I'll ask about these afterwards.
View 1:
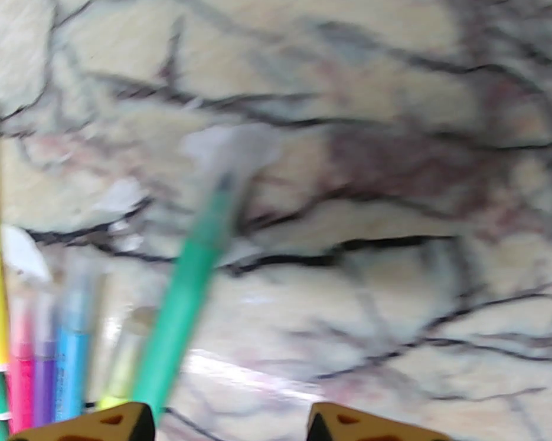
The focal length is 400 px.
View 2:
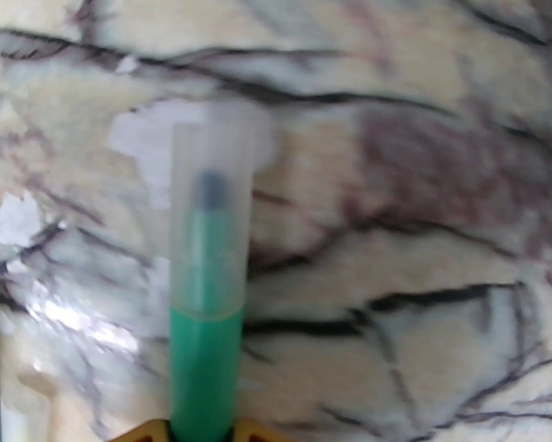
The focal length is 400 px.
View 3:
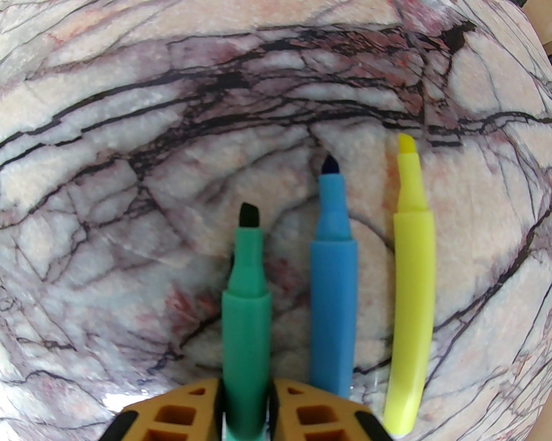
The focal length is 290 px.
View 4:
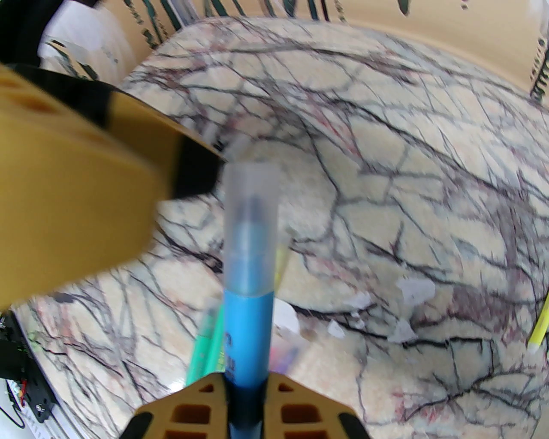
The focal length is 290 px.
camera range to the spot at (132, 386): 0.234m
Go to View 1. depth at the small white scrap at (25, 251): 0.160m
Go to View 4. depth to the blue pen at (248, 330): 0.076m
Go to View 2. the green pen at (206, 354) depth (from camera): 0.075m
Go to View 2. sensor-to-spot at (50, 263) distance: 0.086m
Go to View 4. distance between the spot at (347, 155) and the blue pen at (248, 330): 0.239m
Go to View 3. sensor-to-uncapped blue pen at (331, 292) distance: 0.080m
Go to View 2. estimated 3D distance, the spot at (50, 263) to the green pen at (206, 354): 0.046m
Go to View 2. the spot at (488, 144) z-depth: 0.087m
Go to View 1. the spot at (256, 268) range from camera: 0.154m
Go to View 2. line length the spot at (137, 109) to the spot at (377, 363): 0.084m
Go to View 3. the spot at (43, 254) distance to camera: 0.090m
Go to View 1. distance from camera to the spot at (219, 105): 0.147m
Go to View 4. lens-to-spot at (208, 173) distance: 0.115m
